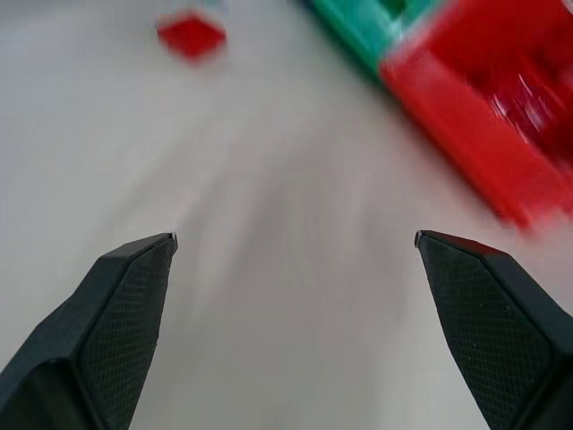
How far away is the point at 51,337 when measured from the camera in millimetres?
58

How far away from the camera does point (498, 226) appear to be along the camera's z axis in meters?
0.203

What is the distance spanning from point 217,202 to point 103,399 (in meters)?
0.128

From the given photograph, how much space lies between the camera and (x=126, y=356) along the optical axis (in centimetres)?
7.0

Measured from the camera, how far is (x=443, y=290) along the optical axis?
0.089 m

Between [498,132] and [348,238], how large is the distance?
0.098 meters

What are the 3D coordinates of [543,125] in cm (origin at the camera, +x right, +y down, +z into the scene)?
(16.2, -5.5, 21.7)

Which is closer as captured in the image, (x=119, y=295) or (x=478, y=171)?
(x=119, y=295)

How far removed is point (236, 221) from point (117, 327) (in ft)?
0.381

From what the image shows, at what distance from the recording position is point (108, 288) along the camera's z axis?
0.066m

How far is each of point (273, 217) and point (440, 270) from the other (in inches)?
4.19

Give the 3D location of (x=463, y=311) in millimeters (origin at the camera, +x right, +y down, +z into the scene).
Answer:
(41, 22, 79)

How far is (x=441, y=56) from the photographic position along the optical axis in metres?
0.215

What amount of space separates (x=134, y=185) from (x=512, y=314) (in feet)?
0.543

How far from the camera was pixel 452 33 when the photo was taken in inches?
8.17

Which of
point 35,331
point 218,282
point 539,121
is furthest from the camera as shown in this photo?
point 539,121

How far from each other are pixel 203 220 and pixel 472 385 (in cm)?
13.4

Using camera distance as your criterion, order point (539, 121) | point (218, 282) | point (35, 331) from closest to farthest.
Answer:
point (35, 331) → point (218, 282) → point (539, 121)

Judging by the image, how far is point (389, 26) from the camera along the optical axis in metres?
0.221

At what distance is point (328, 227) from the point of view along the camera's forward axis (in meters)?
0.185

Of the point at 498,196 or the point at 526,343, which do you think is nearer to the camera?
the point at 526,343

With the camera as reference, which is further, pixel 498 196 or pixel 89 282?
pixel 498 196

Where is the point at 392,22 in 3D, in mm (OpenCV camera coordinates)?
(70, -120, 220)
